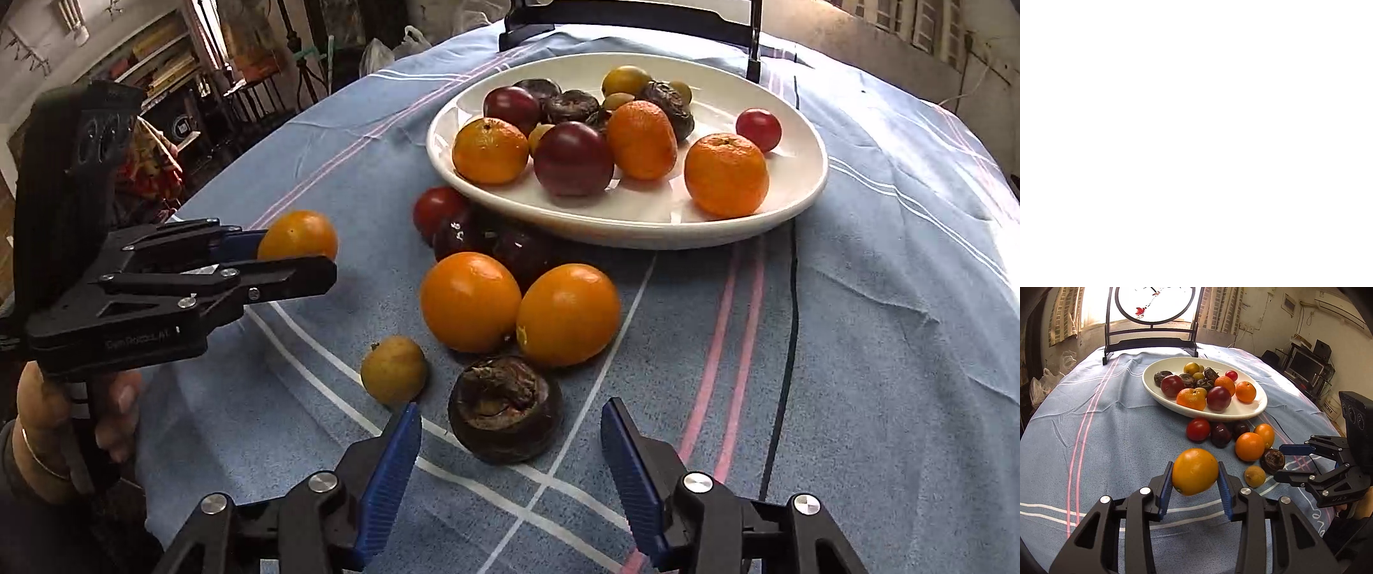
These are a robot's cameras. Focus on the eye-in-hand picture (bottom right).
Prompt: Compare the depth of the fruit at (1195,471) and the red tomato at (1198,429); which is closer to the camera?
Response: the fruit

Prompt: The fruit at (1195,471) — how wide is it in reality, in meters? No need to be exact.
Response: 0.04 m

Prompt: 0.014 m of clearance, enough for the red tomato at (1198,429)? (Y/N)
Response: N

